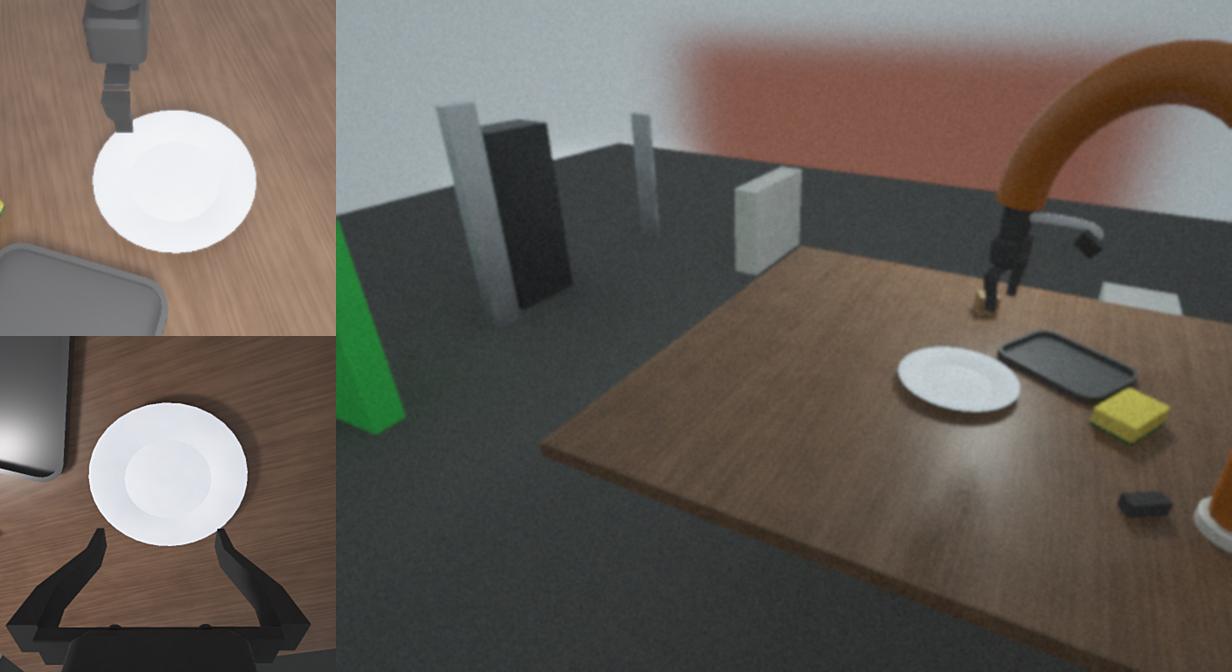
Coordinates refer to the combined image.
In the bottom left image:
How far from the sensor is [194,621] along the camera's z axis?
510mm

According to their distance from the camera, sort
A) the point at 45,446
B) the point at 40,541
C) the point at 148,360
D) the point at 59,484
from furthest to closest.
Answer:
the point at 40,541, the point at 59,484, the point at 45,446, the point at 148,360

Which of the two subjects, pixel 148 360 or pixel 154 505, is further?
pixel 154 505

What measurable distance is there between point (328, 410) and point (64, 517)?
0.386m

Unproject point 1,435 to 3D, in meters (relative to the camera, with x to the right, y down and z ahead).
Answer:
(-0.209, -0.086, 0.293)

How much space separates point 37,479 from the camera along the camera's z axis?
1.021 ft

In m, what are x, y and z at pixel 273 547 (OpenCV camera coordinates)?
(0.178, 0.073, 0.397)

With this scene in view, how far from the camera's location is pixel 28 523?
368mm

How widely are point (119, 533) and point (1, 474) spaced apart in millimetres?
185

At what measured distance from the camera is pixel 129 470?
12.50 inches

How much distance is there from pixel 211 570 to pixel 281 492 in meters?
0.184

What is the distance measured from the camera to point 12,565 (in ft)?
1.373

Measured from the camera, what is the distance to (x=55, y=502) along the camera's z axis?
0.349m

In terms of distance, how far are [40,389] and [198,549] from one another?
0.318 meters

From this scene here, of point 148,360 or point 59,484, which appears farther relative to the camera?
point 59,484

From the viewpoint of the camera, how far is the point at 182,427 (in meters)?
0.281

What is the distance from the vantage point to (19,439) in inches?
11.65
